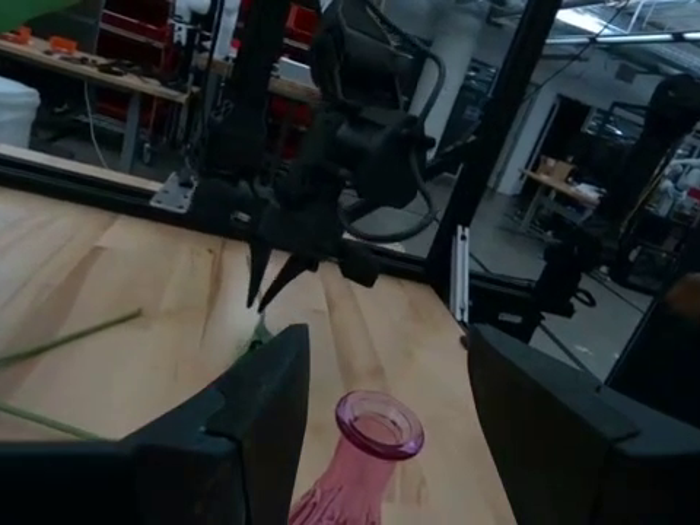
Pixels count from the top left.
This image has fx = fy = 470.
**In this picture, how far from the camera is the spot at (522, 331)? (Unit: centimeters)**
81.7 cm

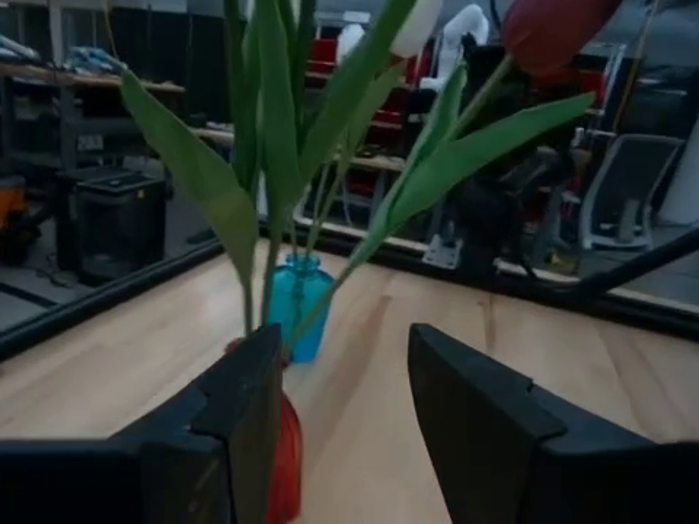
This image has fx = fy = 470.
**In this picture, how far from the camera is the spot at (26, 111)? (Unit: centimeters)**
325.6 cm

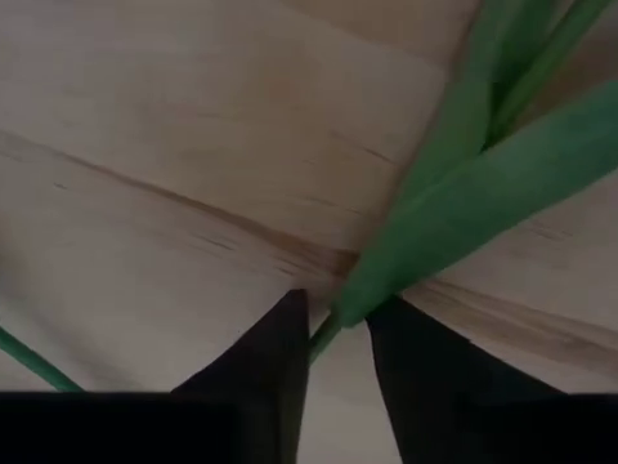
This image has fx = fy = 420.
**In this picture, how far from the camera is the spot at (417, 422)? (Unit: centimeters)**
7.4 cm

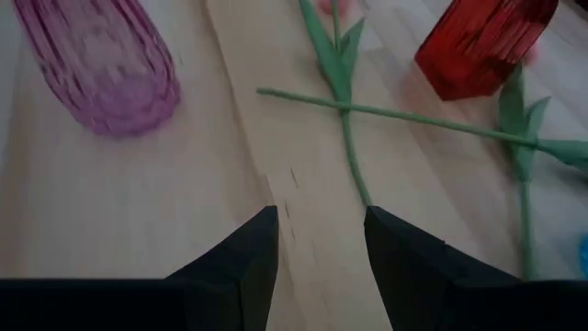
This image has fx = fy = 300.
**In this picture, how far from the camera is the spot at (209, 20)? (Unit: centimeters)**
24.2 cm

